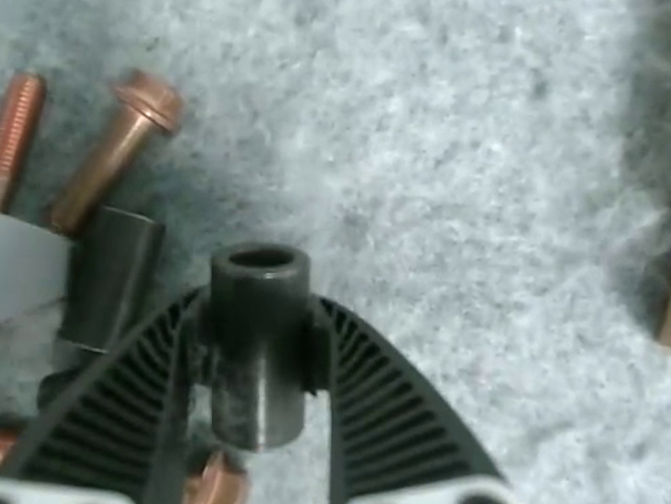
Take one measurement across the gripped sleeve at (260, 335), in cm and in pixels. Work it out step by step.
True span ≈ 4.0 cm
Edge pixels: (260, 243), (260, 451)
Apparent span = 451 - 243 = 208 px
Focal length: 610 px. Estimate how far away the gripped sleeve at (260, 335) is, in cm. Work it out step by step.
Distance = focal length · true span / apparent span = 610 · 4.0 / 208 = 11.7 cm
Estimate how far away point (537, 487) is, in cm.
14.6
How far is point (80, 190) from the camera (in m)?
0.15
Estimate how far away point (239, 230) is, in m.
0.16
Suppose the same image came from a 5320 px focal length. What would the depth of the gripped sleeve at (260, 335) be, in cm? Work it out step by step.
Distance = focal length · true span / apparent span = 5320 · 4.0 / 208 = 102.3 cm
